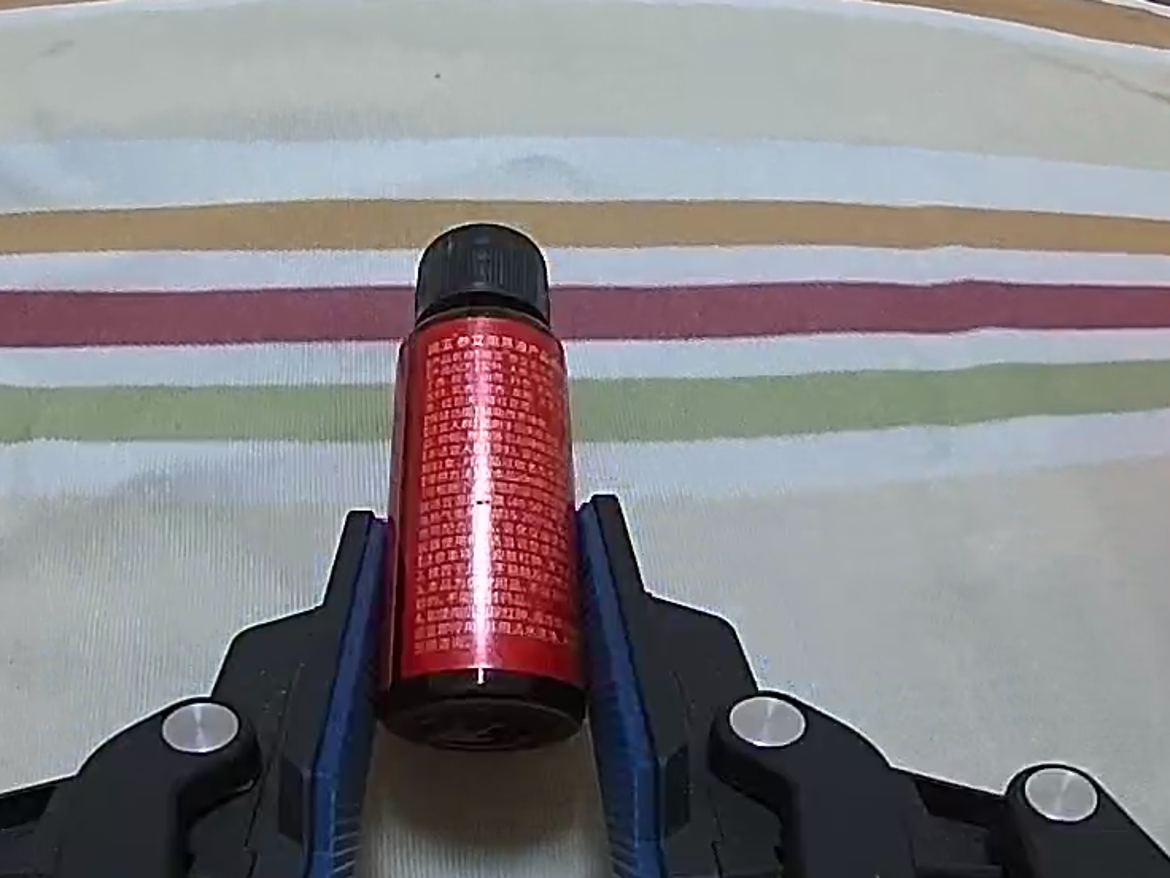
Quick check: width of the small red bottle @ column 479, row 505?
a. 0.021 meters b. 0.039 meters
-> a
